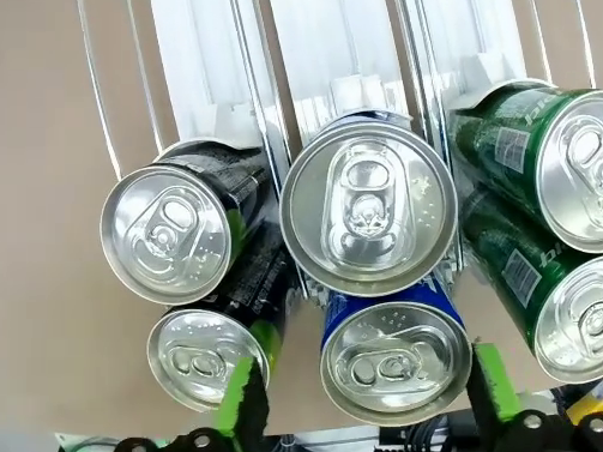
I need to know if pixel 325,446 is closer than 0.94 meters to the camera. yes
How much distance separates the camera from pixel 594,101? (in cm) ~10.6 centimeters
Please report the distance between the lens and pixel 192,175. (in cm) ~14.5 centimeters
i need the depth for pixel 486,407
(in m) ~0.112 meters
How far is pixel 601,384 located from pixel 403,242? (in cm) ~47.6 centimeters
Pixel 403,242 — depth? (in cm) ~12.3 centimeters
